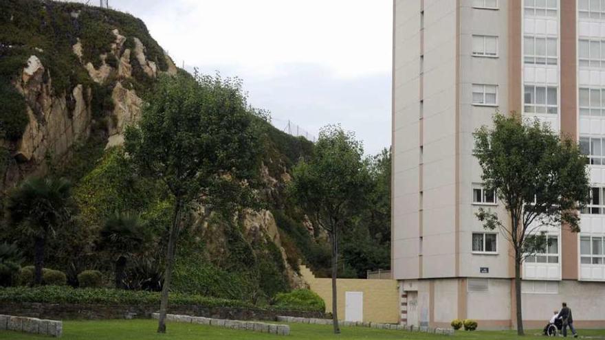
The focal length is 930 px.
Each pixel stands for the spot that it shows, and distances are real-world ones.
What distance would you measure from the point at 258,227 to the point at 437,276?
45.6 feet

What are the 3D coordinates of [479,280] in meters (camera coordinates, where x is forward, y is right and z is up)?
(62.50, 11.86, -7.41)

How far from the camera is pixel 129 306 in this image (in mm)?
42375

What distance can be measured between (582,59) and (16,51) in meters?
39.3

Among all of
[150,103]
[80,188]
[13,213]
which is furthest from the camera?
[80,188]

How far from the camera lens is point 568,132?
6284 centimetres

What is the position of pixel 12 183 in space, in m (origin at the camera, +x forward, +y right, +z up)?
(58.69, -18.23, -0.86)

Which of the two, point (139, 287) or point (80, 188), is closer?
point (139, 287)

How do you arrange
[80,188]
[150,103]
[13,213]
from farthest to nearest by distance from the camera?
[80,188] > [13,213] > [150,103]

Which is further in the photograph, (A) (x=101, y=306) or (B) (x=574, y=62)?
(B) (x=574, y=62)

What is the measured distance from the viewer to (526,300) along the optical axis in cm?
6212

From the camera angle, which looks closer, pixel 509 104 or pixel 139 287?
pixel 139 287

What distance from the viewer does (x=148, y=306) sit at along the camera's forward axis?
4328 centimetres

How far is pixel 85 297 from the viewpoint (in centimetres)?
4038

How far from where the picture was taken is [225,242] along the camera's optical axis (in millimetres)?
64125

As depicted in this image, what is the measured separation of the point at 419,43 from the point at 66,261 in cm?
3037

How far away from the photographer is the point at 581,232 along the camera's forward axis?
206 feet

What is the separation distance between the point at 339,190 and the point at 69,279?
18.2 meters

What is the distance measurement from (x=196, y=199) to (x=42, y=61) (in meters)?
34.0

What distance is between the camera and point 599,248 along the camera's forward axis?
63188 mm

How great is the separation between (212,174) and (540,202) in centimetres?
1739

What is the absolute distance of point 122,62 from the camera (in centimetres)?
7200

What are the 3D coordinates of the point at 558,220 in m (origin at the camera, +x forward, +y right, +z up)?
(45.72, 12.55, -2.46)
